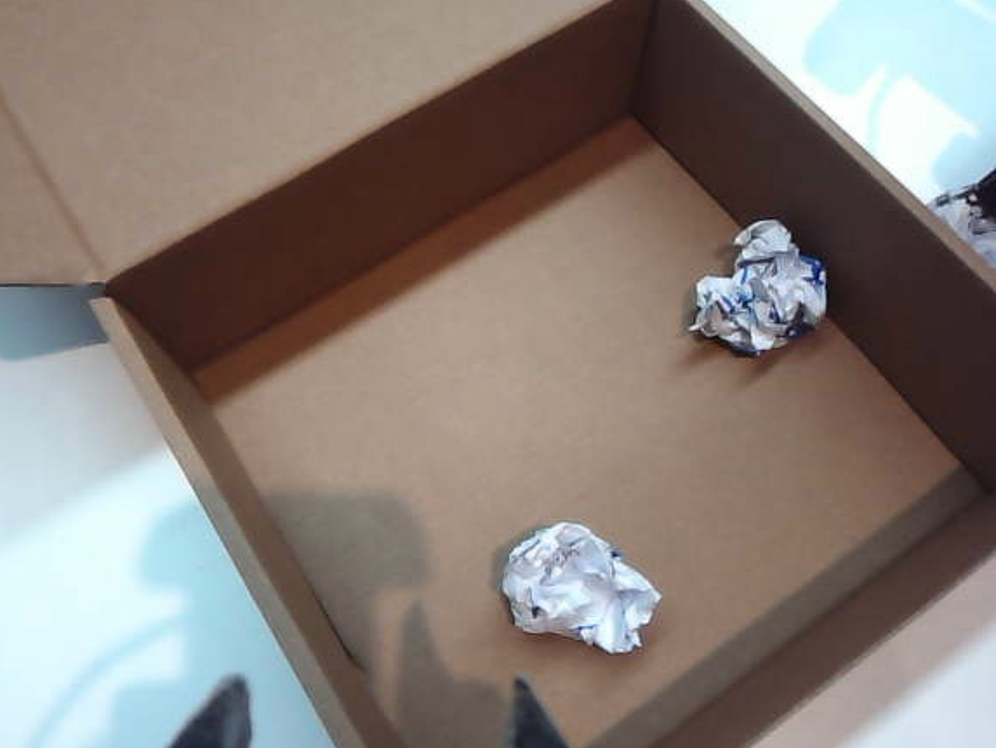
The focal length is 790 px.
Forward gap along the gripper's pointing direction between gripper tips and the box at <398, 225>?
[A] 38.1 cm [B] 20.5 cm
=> [B]
